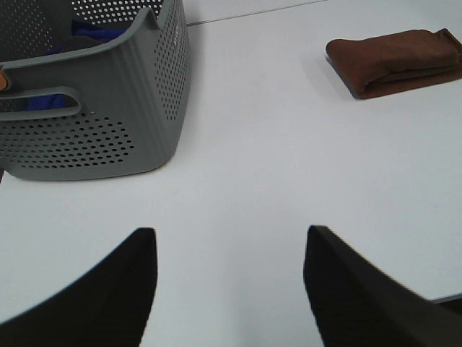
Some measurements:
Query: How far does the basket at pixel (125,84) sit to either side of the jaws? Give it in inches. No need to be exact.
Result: About 4 in left, I think.
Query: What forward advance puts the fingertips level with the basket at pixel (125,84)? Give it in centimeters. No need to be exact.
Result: Close to 26 cm.
